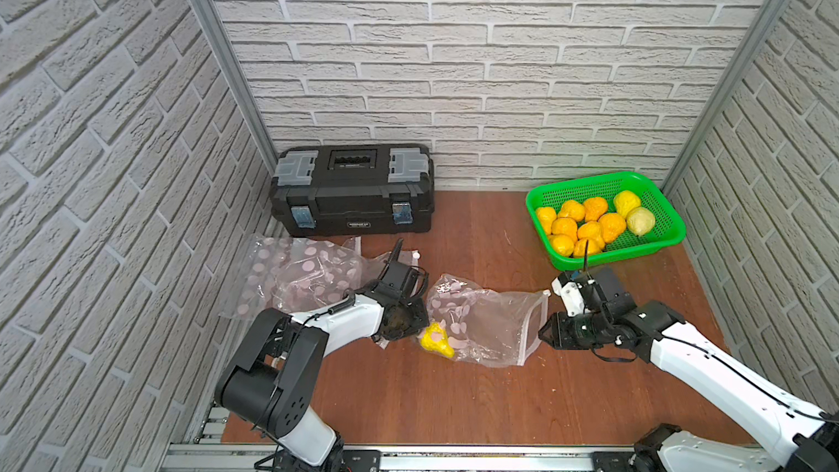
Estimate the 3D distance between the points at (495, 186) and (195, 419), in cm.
96.1
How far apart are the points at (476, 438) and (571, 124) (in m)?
0.813
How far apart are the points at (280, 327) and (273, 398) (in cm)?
9.0
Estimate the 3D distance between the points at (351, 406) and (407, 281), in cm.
30.1
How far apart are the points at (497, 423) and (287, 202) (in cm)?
70.4
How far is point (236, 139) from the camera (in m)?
0.997
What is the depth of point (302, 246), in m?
0.932
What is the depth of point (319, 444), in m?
0.620
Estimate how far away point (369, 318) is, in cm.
65.6
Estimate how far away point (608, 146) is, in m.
1.158
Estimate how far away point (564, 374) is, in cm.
88.2
